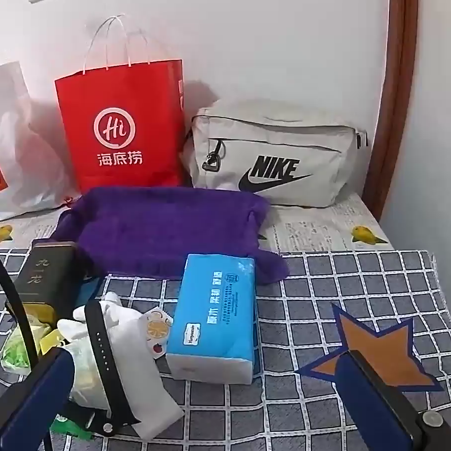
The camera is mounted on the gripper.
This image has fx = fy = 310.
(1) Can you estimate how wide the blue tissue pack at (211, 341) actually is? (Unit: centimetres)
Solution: 8.5 cm
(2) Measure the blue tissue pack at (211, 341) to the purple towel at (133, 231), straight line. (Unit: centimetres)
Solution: 29.8 cm
